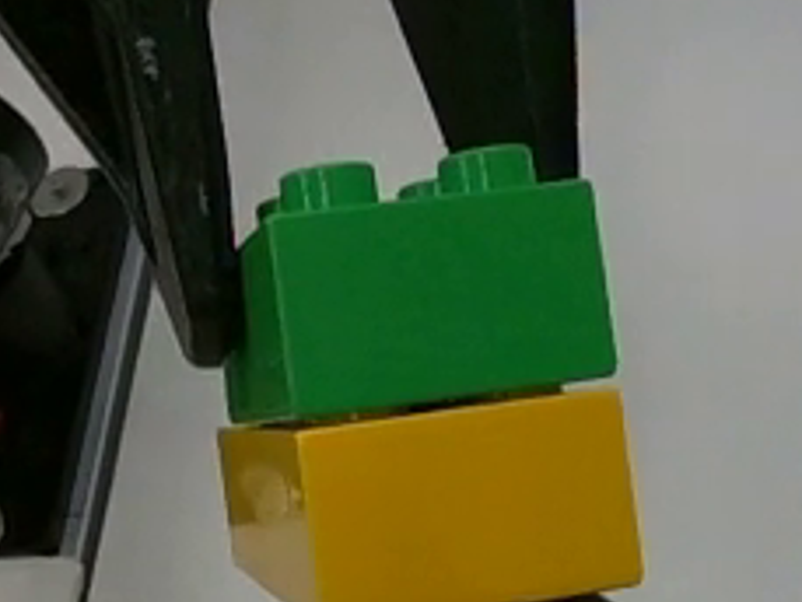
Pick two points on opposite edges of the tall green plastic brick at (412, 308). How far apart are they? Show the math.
Actual size ≈ 1.8 cm
Opposite edges: (399, 201), (424, 399)
Apparent size = √((424 − 399)² + (399 − 201)²) = 200 px
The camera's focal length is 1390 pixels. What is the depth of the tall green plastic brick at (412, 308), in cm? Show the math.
Depth = focal length × actual size / apparent size = 1390 × 1.8 / 200 = 12.5 cm
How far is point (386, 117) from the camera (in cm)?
60.3
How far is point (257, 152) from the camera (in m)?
0.620
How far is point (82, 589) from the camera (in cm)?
52.4
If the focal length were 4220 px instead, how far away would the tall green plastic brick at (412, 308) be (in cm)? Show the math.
Depth = focal length × actual size / apparent size = 4220 × 1.8 / 200 = 38.0 cm
